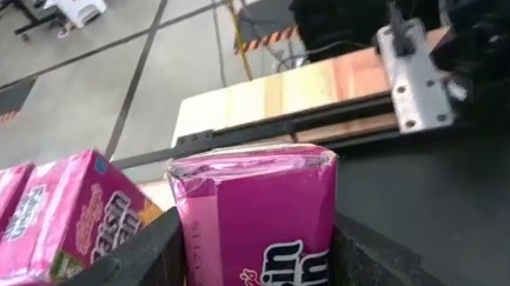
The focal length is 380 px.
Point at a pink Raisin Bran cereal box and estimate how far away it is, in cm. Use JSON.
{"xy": [255, 193], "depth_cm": 8.3}
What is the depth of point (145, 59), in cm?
253.5
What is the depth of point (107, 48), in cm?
289.3
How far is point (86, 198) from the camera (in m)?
0.182
